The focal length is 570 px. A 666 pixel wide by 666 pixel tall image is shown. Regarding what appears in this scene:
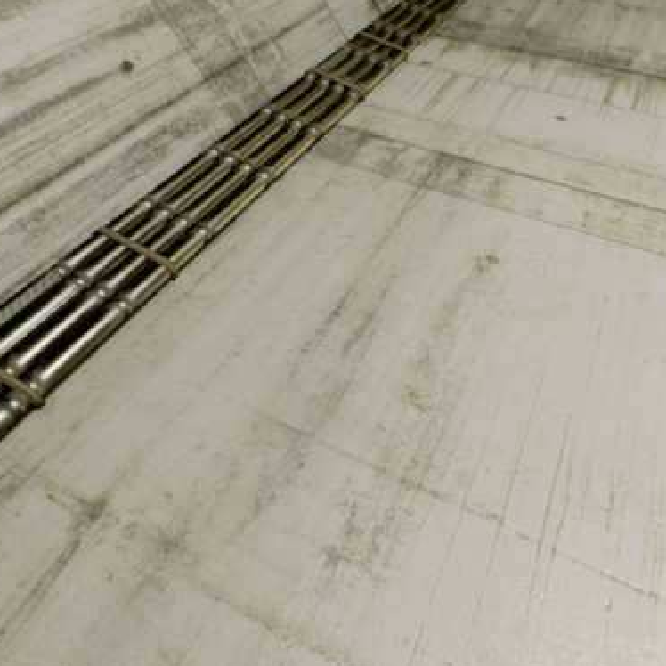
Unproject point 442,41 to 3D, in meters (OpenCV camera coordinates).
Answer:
(0.68, -1.79, 3.24)

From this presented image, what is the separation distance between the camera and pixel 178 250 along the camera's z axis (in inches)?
78.2

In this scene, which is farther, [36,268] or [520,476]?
[36,268]

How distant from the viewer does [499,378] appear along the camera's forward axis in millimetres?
1670

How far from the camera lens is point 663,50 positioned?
311 cm

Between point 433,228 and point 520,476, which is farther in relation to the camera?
point 433,228

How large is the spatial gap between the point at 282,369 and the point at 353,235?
0.64 metres

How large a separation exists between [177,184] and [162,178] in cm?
12

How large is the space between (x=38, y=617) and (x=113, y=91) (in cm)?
172

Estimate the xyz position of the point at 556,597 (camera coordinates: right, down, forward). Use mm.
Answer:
(492, 563, 1308)

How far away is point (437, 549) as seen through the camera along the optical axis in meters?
1.38

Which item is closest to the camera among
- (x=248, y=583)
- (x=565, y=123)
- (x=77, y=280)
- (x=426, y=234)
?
(x=248, y=583)

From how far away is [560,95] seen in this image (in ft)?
9.10

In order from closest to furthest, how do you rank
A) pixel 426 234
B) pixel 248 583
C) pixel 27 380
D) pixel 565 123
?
pixel 248 583, pixel 27 380, pixel 426 234, pixel 565 123

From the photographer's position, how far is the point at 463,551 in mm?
1378

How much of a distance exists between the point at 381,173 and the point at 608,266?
0.98m

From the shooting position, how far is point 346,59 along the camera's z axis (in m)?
2.89

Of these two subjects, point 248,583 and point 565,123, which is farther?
point 565,123

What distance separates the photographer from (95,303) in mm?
1836

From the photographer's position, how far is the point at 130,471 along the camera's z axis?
1545mm

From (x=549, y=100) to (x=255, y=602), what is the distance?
260 centimetres

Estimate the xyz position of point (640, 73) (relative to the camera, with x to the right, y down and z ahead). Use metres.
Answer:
(1.73, -1.46, 2.91)

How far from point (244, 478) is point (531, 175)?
5.52ft
